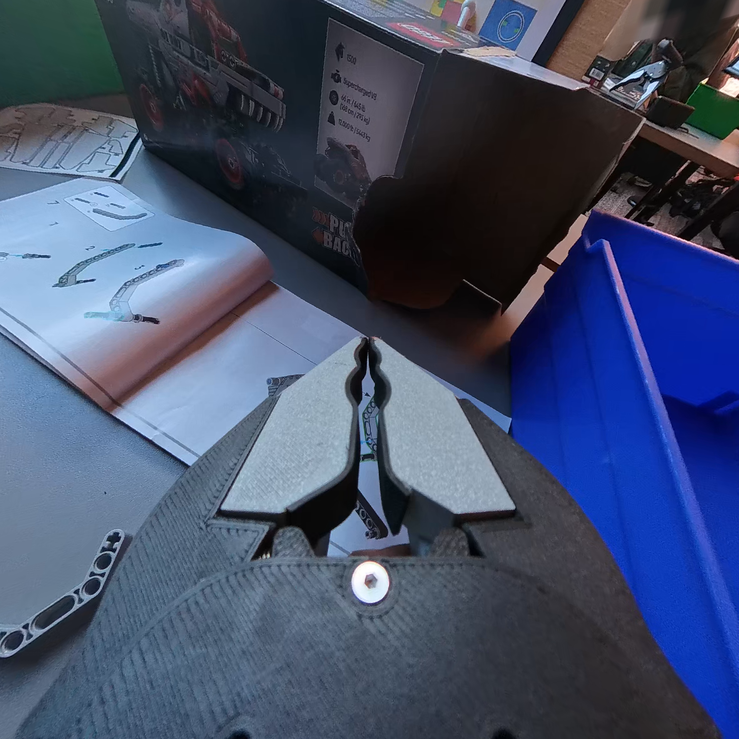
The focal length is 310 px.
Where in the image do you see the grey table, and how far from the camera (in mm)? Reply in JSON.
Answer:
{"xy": [60, 440], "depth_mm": 147}

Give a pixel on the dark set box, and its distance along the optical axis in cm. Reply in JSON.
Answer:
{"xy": [320, 100], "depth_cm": 17.0}

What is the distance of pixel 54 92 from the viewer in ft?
0.971

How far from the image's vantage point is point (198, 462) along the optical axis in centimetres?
7.4

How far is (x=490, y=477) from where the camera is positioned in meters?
0.072

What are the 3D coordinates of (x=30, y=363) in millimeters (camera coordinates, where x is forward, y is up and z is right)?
(163, 3, -178)

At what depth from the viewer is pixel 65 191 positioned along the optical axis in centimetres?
23.6

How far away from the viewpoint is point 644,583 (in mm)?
87

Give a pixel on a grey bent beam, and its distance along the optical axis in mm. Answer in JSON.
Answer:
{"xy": [60, 599], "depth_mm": 114}

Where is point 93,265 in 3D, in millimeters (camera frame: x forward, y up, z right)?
(192, 64, -171)

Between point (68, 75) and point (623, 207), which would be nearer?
point (68, 75)

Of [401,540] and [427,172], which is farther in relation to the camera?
[427,172]

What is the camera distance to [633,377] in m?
0.112

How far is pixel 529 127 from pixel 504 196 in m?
0.041

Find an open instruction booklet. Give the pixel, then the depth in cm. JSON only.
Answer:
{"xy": [140, 280], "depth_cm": 17.6}

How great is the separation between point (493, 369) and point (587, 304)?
8.5 centimetres

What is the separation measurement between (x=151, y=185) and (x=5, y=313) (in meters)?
0.164

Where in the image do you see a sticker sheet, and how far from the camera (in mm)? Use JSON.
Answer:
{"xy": [60, 144], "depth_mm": 265}

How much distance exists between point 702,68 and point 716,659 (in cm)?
222.9

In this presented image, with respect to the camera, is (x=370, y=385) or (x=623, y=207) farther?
(x=623, y=207)

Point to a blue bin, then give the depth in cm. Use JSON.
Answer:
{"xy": [639, 400], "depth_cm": 10.6}

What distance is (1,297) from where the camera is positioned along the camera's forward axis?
17.1 cm

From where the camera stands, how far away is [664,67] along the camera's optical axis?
1094 mm
